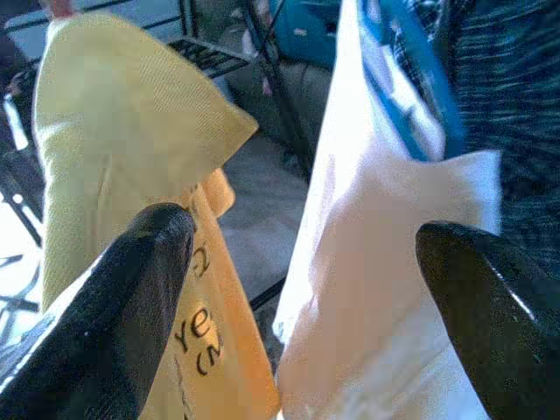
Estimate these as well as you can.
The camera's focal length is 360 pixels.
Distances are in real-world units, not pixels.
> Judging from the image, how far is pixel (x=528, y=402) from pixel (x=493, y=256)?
That's roughly 26 millimeters.
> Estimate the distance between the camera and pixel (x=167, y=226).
Pixel (x=167, y=226) sits about 82 millimeters away.
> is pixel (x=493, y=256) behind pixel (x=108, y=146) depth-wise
no
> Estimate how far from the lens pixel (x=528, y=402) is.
Around 63 millimeters.
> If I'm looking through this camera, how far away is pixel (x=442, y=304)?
91 millimeters.
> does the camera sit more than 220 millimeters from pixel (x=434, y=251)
no
